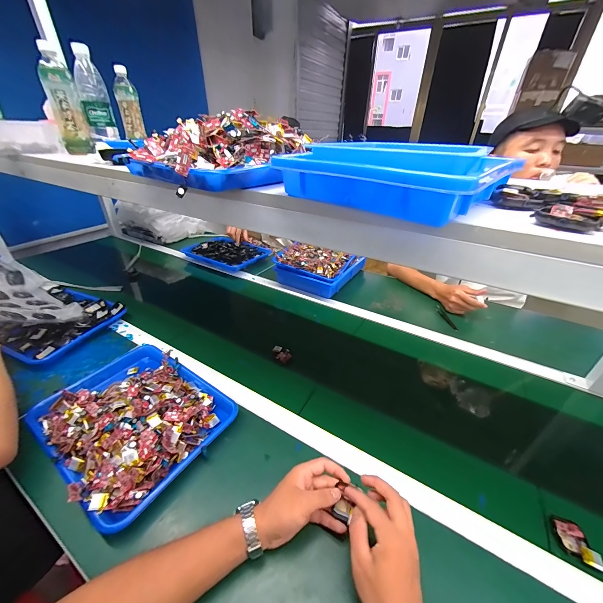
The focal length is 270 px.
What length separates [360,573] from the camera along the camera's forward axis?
0.991 ft

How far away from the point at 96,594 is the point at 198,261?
38.83 inches

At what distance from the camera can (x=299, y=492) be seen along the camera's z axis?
0.36m

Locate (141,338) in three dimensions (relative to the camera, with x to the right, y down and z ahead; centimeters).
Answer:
(-42.3, 9.8, 72.3)

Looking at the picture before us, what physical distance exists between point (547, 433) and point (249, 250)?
44.05 inches

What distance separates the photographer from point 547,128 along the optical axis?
691 millimetres

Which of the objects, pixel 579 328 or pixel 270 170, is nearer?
pixel 270 170

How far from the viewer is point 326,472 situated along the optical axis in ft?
1.31

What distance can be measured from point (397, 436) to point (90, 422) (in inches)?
22.20

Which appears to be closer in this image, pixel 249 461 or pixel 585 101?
pixel 249 461

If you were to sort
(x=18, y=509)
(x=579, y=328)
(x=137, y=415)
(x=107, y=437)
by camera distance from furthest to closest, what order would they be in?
1. (x=579, y=328)
2. (x=18, y=509)
3. (x=137, y=415)
4. (x=107, y=437)

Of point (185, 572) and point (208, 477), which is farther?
point (208, 477)

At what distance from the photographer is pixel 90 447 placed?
434mm

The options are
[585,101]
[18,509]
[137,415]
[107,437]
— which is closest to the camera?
[107,437]

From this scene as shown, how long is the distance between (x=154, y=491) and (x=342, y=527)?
0.28 metres

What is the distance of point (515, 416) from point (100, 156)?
133.5 cm

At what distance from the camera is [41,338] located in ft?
2.29

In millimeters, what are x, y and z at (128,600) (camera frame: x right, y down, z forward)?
(-184, 318, 290)

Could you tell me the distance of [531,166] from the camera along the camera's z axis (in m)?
0.74

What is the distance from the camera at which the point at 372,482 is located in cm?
37.4

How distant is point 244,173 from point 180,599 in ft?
1.64

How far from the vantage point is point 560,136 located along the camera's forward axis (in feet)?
2.29

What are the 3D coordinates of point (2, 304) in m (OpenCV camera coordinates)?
(-0.759, 0.007, 0.693)
